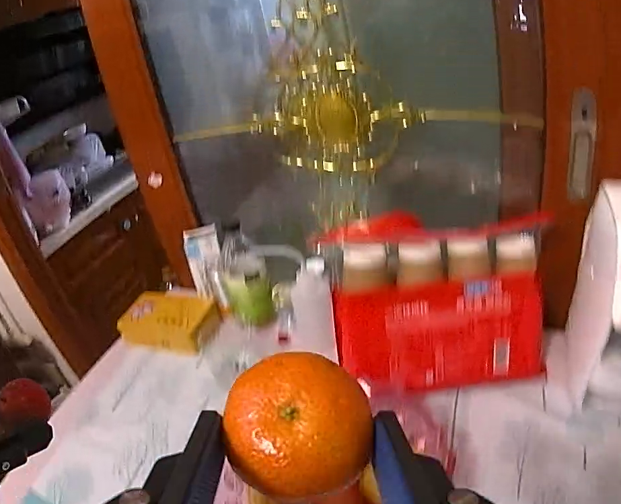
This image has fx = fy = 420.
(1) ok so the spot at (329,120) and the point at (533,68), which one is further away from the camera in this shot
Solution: The spot at (329,120).
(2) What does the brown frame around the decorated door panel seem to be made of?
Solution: Wood
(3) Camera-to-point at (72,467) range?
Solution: 19.3 inches.
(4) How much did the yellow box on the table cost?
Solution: Can't tell from the photo
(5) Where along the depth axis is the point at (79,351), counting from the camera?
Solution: 52.2 inches.
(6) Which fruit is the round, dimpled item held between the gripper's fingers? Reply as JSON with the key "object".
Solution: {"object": "orange"}
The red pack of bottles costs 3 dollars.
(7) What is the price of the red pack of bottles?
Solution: The red pack of bottles costs 3 dollars.
